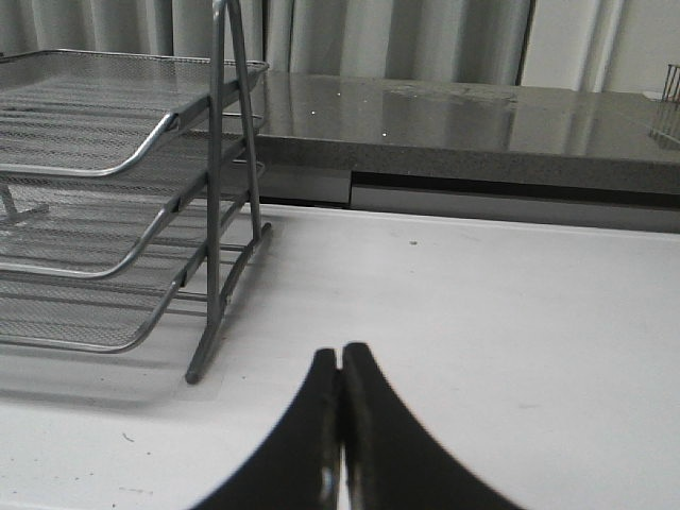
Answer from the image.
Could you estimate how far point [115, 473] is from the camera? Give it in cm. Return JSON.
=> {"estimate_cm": 31}
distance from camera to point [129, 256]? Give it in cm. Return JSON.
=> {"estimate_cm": 32}
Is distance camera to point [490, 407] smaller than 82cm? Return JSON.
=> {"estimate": true}
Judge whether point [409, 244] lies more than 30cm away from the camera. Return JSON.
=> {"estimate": true}
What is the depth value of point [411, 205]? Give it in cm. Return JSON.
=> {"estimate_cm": 70}
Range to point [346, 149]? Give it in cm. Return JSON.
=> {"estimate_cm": 67}
